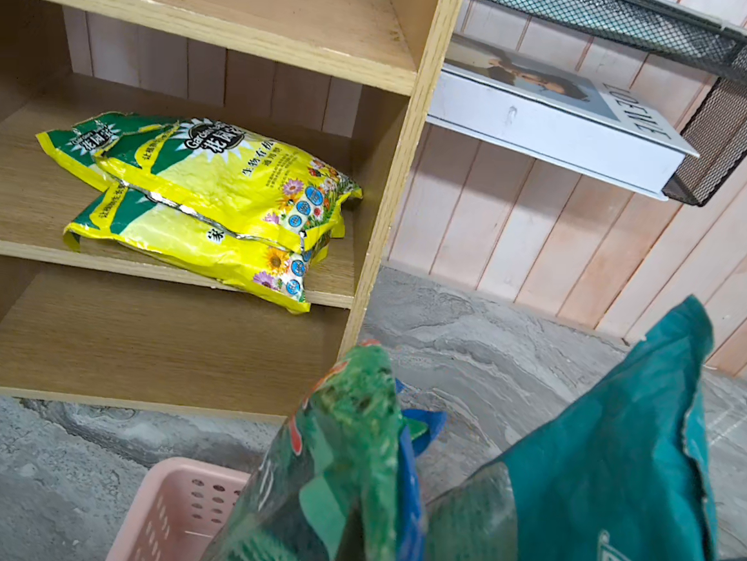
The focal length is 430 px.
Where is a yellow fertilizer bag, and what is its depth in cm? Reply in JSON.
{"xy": [229, 173], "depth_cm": 28.0}
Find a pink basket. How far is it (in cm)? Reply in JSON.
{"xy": [186, 494], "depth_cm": 30.0}
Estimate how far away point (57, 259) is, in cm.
27.9
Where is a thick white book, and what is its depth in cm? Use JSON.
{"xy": [530, 106], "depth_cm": 35.0}
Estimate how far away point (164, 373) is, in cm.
40.1
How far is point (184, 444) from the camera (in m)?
0.380
